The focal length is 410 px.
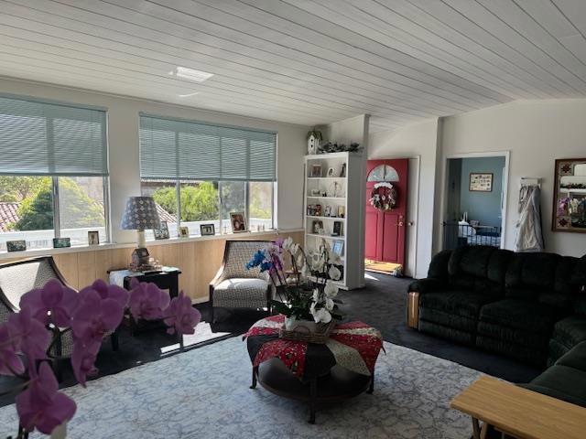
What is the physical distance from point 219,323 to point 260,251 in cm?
197

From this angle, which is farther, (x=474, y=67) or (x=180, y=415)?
(x=474, y=67)

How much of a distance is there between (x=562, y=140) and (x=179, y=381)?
5310mm

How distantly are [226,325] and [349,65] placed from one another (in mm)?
2950

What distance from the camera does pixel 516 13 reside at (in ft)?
8.50

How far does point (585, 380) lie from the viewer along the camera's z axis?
2377mm

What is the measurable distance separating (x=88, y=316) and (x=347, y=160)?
5368 mm

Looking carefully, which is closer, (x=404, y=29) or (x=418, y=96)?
(x=404, y=29)

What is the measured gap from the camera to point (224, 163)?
541cm

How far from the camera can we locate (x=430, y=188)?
21.3ft

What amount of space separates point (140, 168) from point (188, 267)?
1.32 meters

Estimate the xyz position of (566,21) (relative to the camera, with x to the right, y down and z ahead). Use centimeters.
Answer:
(178, -129, 266)

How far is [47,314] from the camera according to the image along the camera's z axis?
63 cm

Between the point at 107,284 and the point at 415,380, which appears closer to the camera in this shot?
the point at 107,284

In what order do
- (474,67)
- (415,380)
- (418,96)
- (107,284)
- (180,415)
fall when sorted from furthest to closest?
(418,96) > (474,67) > (415,380) > (180,415) > (107,284)

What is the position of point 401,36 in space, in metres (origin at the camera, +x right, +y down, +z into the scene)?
(0.84, -1.41, 3.15)

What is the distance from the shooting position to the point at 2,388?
3.08 metres

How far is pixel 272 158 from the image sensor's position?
601 cm

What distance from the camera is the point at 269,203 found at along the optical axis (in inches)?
241

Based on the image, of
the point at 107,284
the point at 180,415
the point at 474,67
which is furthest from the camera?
the point at 474,67

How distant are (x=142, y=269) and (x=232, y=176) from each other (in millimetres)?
1832

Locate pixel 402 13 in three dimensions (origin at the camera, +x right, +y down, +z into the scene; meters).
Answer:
(0.72, -1.37, 2.71)

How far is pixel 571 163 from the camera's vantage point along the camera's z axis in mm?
5129
